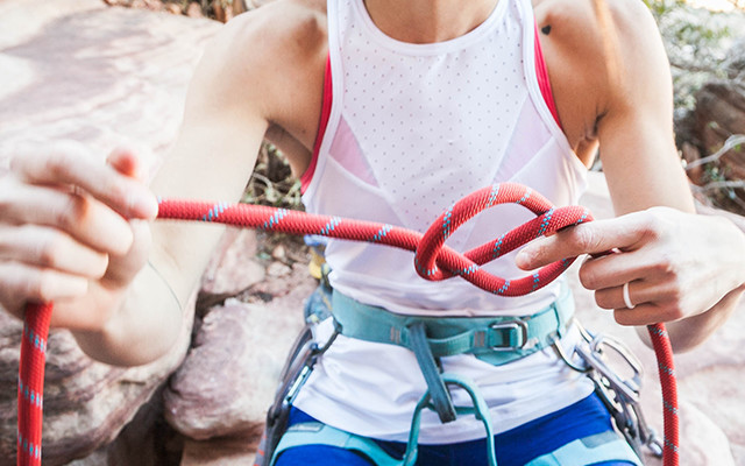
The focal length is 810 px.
Prompt: Find the distance between the teal harness waist belt at (458, 329) and the camera. Report lengths in cm.
Response: 79 centimeters.

Prompt: Need depth of point (557, 311) from the camera. Report lengths in cm.
Response: 82 centimeters.

Prompt: Could you tell me how far apart the teal harness waist belt at (458, 329) and point (559, 145) really are, in cm?
Response: 20 centimeters.

Prompt: What's the range from the camera to point (513, 101), in cm?
Response: 77 centimeters.

Prompt: does the camera sit more than 100 centimeters from point (659, 174)
Write 1 for yes and 0 for no.
Response: 0

Prompt: Please report the distance between the lens and point (559, 145). Report lengths in cm.
Response: 77 centimeters.

